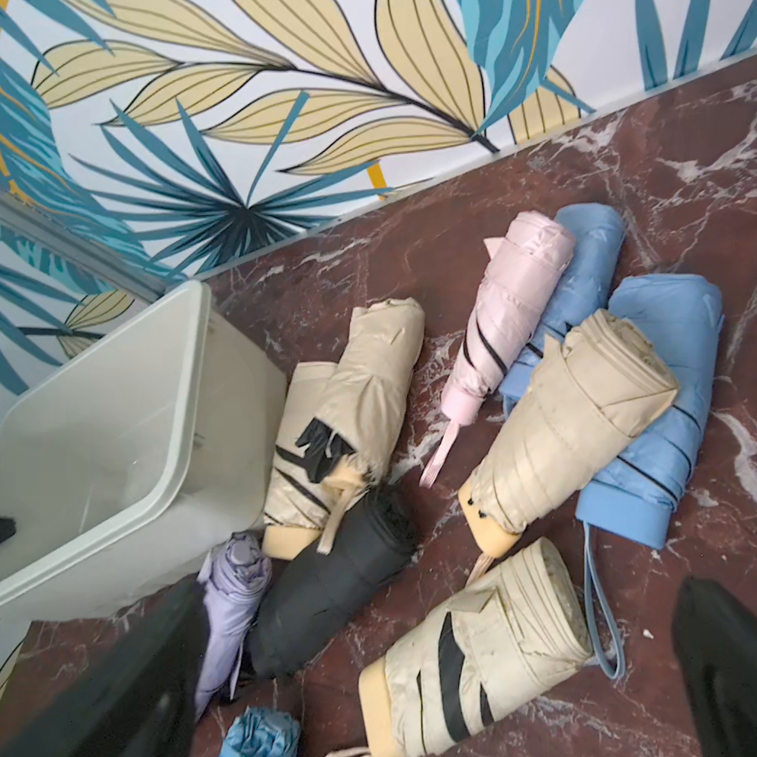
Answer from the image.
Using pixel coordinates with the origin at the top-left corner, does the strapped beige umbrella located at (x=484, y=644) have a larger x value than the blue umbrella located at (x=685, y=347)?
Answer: no
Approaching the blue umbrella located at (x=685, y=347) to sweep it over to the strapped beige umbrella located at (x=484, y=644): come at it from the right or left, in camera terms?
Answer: right
